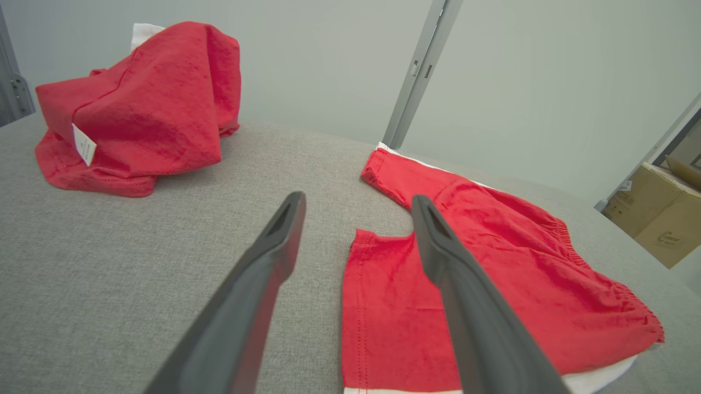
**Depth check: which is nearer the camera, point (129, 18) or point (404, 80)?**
point (129, 18)

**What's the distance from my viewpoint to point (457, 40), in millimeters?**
641 mm

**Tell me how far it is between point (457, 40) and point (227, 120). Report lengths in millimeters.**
609 mm

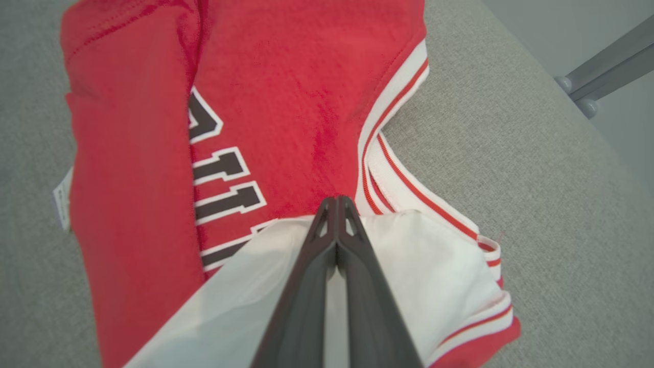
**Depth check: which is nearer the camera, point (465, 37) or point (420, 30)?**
point (420, 30)

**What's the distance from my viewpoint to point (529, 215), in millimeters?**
150 mm

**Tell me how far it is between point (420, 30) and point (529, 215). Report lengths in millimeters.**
125 mm

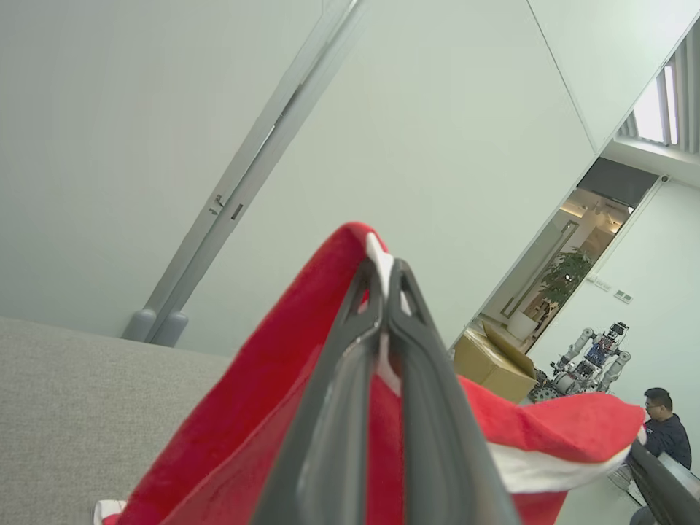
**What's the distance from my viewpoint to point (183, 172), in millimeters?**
565 mm

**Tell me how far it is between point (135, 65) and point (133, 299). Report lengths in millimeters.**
382 mm

